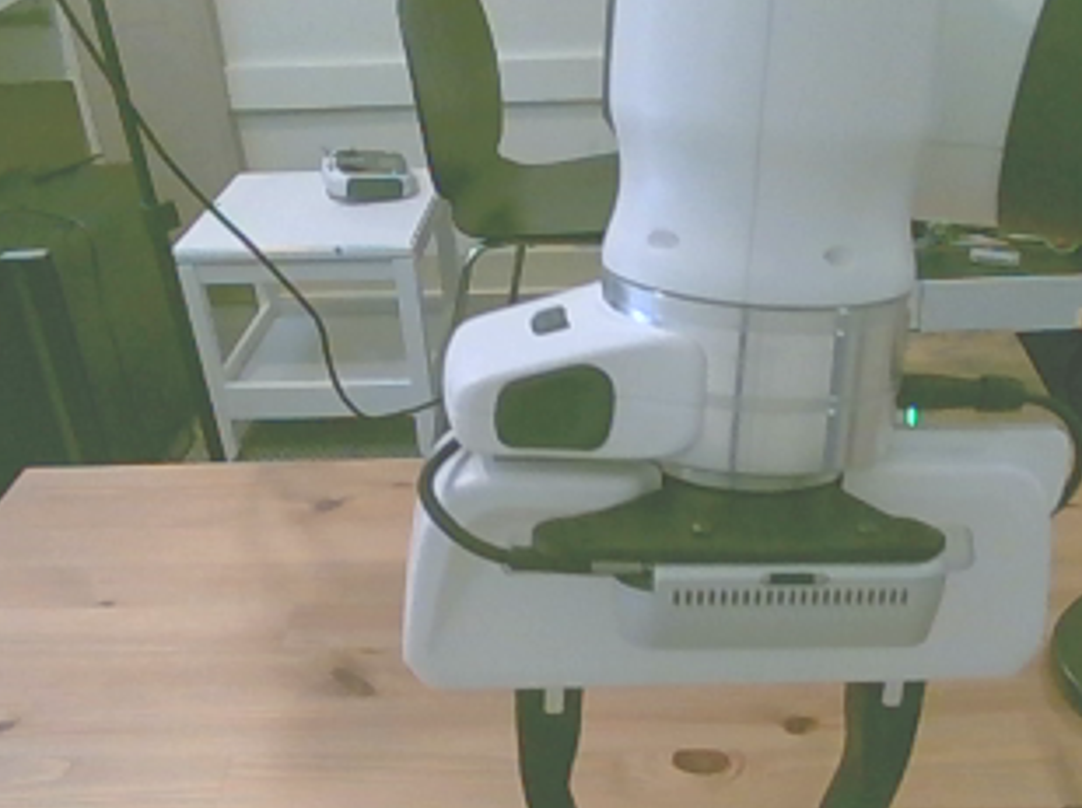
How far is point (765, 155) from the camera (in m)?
0.333
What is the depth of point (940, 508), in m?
0.408
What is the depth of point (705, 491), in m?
0.382
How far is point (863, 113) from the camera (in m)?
0.331
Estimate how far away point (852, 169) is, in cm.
33.9
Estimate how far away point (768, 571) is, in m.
0.407
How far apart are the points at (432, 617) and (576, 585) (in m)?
0.043
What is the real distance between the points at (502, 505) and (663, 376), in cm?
6.5
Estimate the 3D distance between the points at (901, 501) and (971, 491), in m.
0.021
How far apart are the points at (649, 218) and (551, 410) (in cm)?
5.7
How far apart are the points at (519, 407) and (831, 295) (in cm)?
8.8
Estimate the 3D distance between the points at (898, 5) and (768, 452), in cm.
11.5
